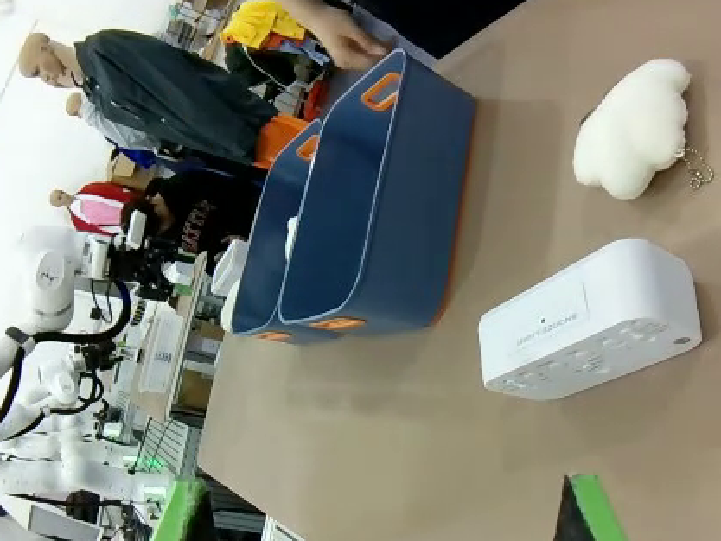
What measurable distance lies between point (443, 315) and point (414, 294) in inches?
1.44

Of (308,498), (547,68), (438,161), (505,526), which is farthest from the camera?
(308,498)

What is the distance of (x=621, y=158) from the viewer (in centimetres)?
38.2

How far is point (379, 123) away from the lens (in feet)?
2.528

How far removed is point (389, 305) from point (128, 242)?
70.1 cm

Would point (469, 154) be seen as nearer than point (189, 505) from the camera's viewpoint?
No

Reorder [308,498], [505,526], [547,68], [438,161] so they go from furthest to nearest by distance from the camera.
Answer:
[308,498], [438,161], [547,68], [505,526]

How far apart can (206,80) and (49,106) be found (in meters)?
3.606

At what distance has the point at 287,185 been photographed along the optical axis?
931mm

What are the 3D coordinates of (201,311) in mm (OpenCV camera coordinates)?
(-721, 182, 2781)

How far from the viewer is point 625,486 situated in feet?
1.119

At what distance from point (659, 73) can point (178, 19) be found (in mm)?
5388

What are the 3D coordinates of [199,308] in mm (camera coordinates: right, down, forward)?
(-710, 162, 2708)

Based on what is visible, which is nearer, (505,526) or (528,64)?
(505,526)

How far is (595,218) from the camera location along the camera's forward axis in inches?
17.38

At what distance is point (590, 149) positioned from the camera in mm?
407

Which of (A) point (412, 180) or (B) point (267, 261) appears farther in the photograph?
(B) point (267, 261)

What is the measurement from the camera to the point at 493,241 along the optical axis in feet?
1.804

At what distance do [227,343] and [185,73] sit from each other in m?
1.386

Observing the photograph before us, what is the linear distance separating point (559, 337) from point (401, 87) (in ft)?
1.129

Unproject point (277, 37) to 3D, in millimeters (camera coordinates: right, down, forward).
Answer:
(-559, -1586, 4037)

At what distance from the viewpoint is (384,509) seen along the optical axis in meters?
0.567

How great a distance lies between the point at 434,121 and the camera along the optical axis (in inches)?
24.07
